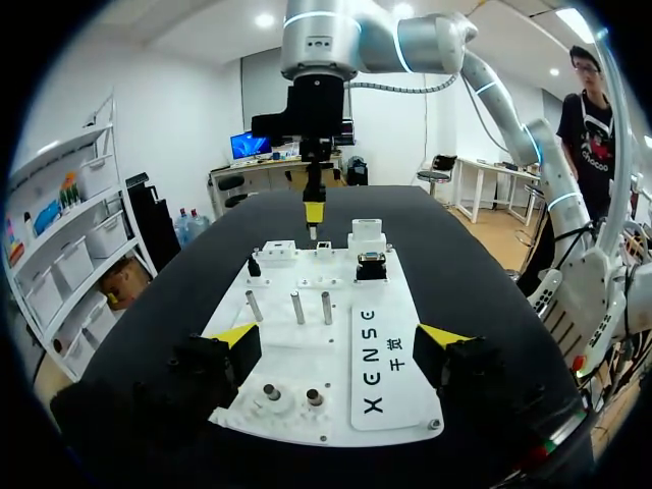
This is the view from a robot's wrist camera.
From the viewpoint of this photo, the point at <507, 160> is 2.127 m away.
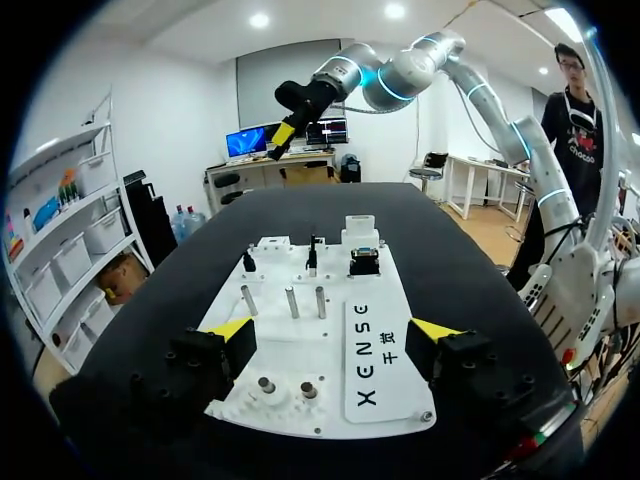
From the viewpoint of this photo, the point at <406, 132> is 2.749 m away.
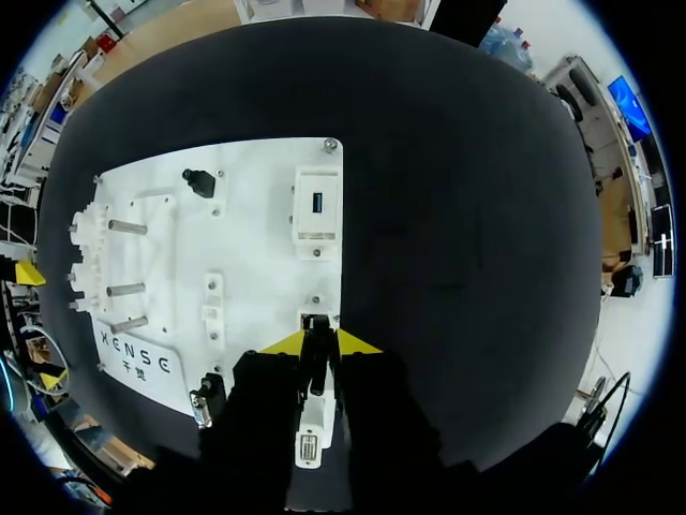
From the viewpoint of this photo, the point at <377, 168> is 0.162 m away.
